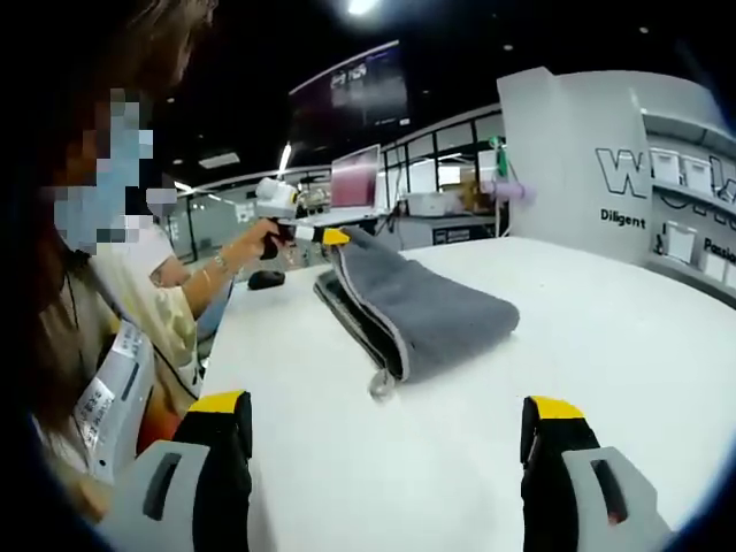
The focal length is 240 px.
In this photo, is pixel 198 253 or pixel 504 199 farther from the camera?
pixel 198 253

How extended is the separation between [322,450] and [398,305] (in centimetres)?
19.8

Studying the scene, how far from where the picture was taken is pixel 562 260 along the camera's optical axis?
2.062 feet

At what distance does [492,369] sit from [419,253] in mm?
575

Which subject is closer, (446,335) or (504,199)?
(446,335)

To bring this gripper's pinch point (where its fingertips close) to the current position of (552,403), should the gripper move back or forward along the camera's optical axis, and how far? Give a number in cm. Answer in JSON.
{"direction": "back", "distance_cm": 4.8}

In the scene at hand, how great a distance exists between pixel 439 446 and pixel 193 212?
6.943 meters

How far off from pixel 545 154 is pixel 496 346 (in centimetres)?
277.9

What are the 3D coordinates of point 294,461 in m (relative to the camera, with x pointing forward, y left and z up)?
(0.138, 0.064, -0.129)

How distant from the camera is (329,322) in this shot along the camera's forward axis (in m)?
0.357

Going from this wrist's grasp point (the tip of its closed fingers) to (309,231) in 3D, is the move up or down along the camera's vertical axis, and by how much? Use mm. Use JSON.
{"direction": "up", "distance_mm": 152}

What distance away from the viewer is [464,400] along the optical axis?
0.627ft

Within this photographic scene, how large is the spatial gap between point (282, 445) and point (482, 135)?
4323mm

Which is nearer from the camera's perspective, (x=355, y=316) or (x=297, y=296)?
(x=355, y=316)

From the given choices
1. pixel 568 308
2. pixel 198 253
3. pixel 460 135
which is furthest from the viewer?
pixel 198 253

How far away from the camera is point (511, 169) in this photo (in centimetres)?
205.1

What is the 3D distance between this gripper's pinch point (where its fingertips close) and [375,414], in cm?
8.0

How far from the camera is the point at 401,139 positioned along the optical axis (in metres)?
4.966

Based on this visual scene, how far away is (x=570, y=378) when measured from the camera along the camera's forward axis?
183mm

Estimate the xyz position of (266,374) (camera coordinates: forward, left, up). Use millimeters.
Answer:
(240, 129, -97)

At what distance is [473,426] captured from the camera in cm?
16.3

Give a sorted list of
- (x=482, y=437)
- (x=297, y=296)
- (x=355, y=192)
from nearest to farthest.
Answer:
1. (x=482, y=437)
2. (x=297, y=296)
3. (x=355, y=192)

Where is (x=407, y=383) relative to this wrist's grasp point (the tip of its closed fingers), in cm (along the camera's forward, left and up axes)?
(9.5, -1.4, -3.8)

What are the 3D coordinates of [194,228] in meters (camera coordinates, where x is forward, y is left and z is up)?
(4.771, 4.794, 1.529)

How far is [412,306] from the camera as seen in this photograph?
0.986 ft

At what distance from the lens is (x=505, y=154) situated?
2017 mm

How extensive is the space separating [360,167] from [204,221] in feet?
20.154
